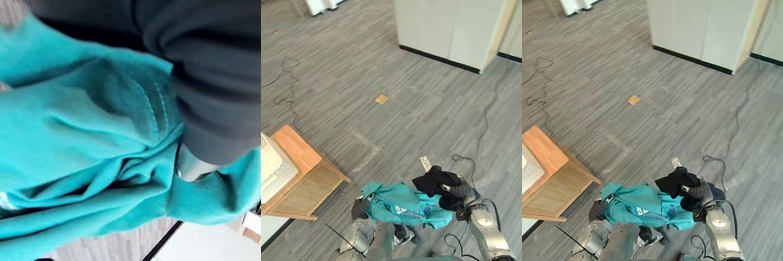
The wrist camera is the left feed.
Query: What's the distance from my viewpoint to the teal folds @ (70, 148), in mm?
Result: 80 millimeters
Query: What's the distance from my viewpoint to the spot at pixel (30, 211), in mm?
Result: 89 millimeters
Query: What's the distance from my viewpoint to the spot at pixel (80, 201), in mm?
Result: 90 millimeters
